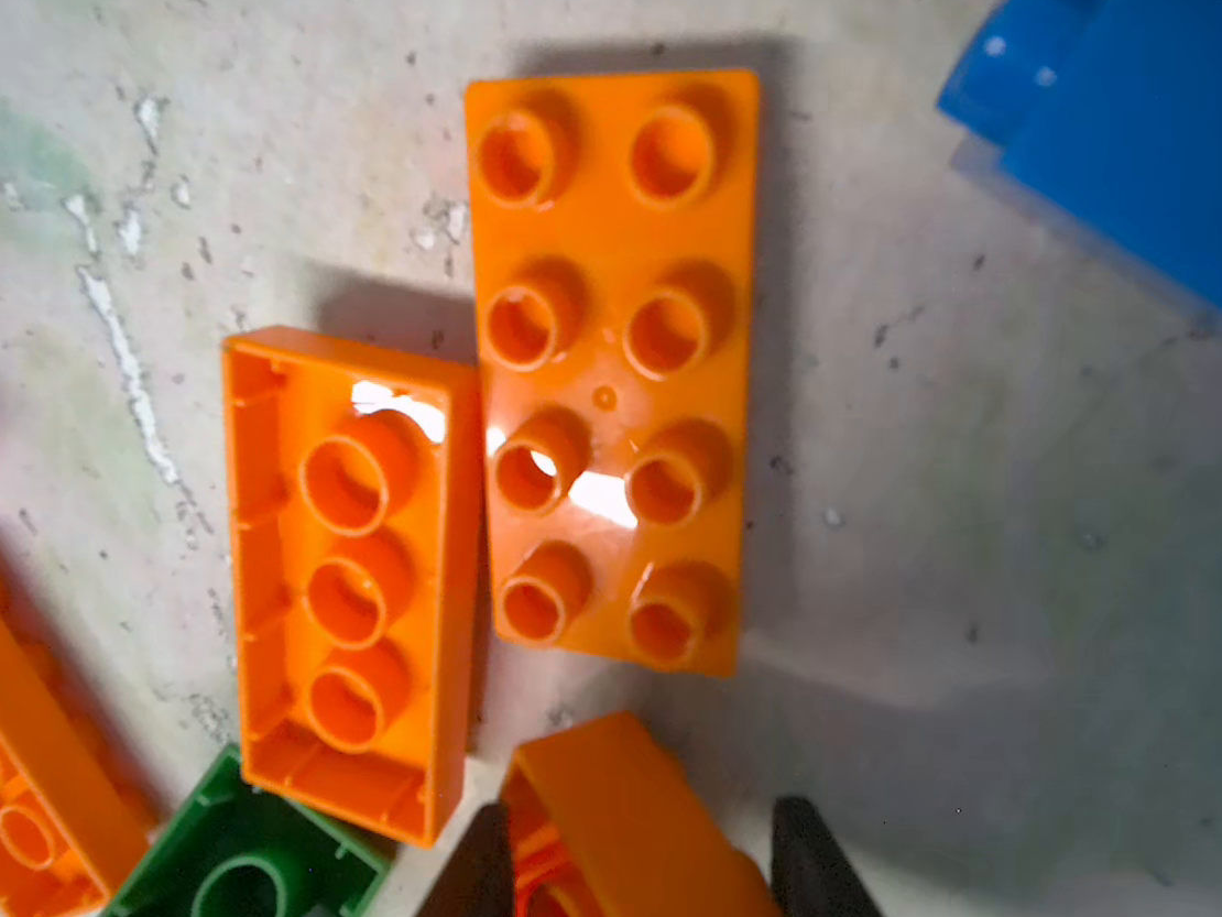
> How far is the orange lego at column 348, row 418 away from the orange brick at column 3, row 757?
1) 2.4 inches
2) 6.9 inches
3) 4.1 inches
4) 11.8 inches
3
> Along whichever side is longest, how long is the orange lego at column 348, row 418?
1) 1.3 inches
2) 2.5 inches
2
